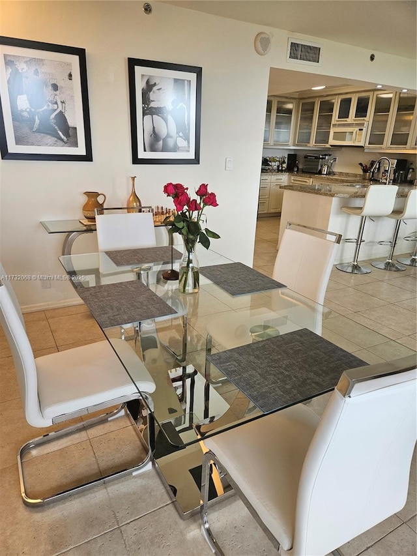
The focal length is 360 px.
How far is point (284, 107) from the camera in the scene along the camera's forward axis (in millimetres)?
7172

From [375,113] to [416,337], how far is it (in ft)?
15.4

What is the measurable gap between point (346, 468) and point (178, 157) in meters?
3.04

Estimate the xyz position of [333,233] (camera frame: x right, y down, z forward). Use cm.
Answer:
(69, -25, 201)

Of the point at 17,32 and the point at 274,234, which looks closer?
the point at 17,32

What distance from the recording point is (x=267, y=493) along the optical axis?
1042 mm

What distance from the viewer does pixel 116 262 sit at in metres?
2.15

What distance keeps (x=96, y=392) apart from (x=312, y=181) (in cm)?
639

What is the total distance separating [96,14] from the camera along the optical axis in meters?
2.75

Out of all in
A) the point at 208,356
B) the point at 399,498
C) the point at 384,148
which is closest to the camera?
the point at 399,498

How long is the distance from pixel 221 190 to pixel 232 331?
8.03 ft

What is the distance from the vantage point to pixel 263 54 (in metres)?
3.46

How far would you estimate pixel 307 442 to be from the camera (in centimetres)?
122

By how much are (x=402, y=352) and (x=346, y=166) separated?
677 centimetres

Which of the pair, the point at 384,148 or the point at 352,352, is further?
the point at 384,148

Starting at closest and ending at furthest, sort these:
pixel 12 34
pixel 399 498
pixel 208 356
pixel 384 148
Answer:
1. pixel 399 498
2. pixel 208 356
3. pixel 12 34
4. pixel 384 148

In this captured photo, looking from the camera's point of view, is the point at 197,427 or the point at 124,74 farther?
the point at 124,74

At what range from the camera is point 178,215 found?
1.64 meters

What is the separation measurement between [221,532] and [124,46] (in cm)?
329

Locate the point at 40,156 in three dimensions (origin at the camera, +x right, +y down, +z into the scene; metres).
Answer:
(-1.31, -0.95, 2.83)

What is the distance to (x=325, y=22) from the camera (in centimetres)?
324

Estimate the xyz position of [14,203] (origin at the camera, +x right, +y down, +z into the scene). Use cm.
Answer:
(-154, -59, 286)

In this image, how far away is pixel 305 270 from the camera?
6.79 feet
